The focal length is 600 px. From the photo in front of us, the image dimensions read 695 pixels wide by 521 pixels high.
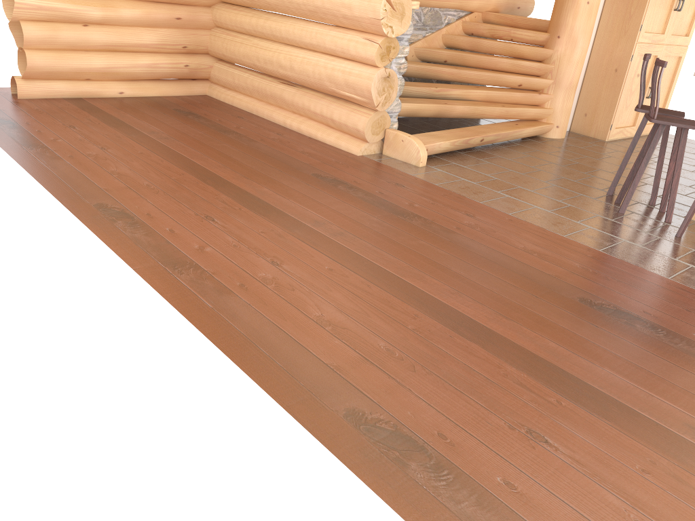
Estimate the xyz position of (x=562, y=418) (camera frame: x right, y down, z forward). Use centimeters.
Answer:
(93, 69, 261)

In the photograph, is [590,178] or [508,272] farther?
[590,178]

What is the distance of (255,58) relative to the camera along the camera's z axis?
7.21m

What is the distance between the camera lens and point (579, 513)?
2.13 metres

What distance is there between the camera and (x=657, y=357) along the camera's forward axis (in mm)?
3181

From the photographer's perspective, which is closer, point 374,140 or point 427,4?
point 374,140

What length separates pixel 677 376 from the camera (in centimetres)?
303

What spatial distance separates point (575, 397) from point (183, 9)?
6809 mm

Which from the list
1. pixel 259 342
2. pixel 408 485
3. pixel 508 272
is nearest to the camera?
pixel 408 485

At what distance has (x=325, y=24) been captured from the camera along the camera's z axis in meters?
6.39

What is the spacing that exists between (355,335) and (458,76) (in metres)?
5.61

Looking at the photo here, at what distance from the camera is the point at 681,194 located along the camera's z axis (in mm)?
6298

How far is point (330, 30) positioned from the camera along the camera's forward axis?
20.4 feet

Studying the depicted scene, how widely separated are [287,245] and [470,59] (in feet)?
16.9

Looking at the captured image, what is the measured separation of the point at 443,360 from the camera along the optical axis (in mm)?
2919

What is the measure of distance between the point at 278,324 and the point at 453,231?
1.95 metres

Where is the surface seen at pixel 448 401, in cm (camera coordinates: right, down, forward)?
(44, 62, 263)

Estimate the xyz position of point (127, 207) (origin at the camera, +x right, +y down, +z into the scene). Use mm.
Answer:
(-1542, -373, 4215)

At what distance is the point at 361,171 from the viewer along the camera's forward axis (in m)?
5.68

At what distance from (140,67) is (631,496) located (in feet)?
23.3

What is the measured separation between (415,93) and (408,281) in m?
4.20

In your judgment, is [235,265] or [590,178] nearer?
[235,265]

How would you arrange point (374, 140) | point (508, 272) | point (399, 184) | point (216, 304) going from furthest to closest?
point (374, 140) > point (399, 184) > point (508, 272) > point (216, 304)
